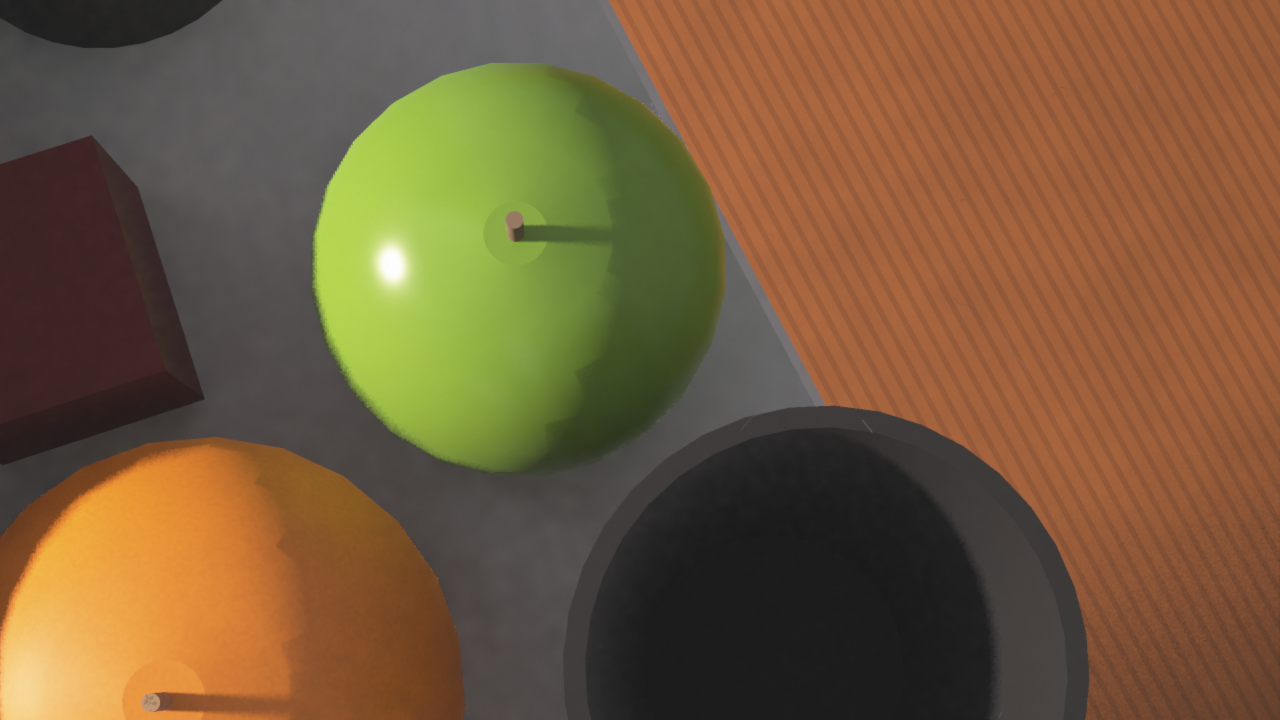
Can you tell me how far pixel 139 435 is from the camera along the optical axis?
38.0 cm

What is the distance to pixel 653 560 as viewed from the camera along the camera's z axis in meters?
0.34

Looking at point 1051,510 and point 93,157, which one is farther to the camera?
point 1051,510

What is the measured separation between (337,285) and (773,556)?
3.58 inches

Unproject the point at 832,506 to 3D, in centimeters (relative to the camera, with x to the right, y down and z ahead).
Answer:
(3.0, 2.3, 35.0)

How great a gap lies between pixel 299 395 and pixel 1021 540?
0.14 meters

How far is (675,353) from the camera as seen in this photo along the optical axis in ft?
1.11

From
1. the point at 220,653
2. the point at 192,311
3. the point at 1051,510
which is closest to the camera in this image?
the point at 220,653

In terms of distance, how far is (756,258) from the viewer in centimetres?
125.6

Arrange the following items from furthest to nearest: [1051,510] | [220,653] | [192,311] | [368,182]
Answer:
[1051,510] > [192,311] > [368,182] > [220,653]

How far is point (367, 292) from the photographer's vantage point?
332 millimetres

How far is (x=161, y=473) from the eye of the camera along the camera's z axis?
1.055ft

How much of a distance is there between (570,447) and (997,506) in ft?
0.23

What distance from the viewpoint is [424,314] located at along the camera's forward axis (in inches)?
12.88

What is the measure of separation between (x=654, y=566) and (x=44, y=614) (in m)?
0.09

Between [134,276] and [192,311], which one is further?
[192,311]

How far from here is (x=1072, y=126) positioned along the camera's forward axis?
4.176 feet

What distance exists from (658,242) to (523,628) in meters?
0.08

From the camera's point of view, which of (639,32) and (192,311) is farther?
(639,32)

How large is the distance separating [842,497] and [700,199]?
5.1 centimetres

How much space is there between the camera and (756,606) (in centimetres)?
37.6

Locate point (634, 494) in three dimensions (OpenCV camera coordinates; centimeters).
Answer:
(-0.1, 1.8, 30.3)

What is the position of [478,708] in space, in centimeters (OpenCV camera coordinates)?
(-2.7, 5.9, 37.6)
